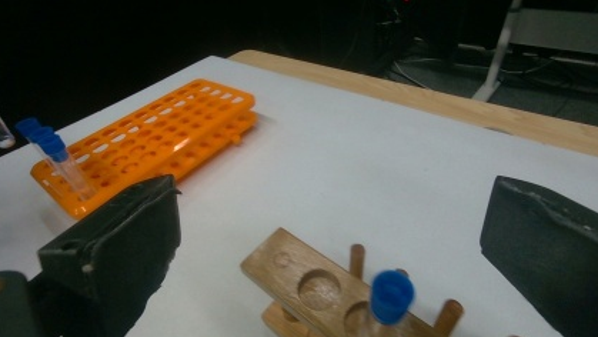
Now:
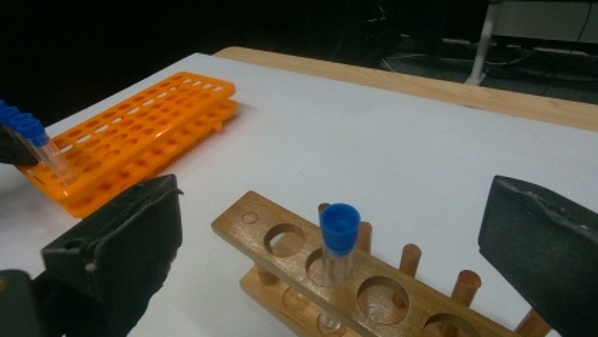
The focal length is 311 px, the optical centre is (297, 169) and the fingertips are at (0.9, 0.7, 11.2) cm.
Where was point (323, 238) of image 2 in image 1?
[372, 306]
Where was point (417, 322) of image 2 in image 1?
out of view
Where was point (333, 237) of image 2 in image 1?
[384, 311]
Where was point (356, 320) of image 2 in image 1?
out of view
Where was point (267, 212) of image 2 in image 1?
[300, 254]
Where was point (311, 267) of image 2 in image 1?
[348, 321]
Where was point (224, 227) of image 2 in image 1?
[255, 270]
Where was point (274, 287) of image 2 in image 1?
[297, 324]
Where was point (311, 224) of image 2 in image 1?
[345, 272]
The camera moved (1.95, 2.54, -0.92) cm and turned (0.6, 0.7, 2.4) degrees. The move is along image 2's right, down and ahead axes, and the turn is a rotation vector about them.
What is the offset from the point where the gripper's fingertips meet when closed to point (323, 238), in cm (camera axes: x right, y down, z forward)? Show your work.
In image 1: (372, 306)
Lens distortion: small
With the camera's turn undone = (372, 306) rotated by (-0.6, -0.7, -2.4) degrees = (374, 306)
Disparity in y = 306 - 238 = 68 px
Pixels from centre = 306 - 169 = 137 px
Depth = (focal length * move down - pixels from centre * move ahead) / disparity = (311 * 2.54 - 137 * (-0.92)) / 68 = (789.94 - (-126.04)) / 68 = 915.98 / 68 = 13.5 cm
Right of the camera = (x - centre x) * depth / focal length = (323 - 297) * 13.5 / 311 = 1.1 cm
Down from the camera = (y - centre y) * depth / focal length = (238 - 169) * 13.5 / 311 = 3.0 cm
Offset = (right, down, depth) - fingertips = (1.1, 3.0, 13.5) - (0.9, 0.7, 11.2) = (0.2, 2.3, 2.3) cm
Would the fingertips close on that exact spot? no
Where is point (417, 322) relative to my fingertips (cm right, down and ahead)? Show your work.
In image 1: out of view, so can't triangulate
Depth ≈ 13.0 cm
Right of the camera = (x - centre x) * depth / focal length = (417 - 297) * 13.0 / 311 = 5.0 cm
Down from the camera = (y - centre y) * depth / focal length = (322 - 169) * 13.0 / 311 = 6.4 cm
Offset = (right, down, depth) - fingertips = (5.0, 6.4, 13.0) - (0.9, 0.7, 11.2) = (4.1, 5.7, 1.8) cm
Would the fingertips close on that exact spot? no
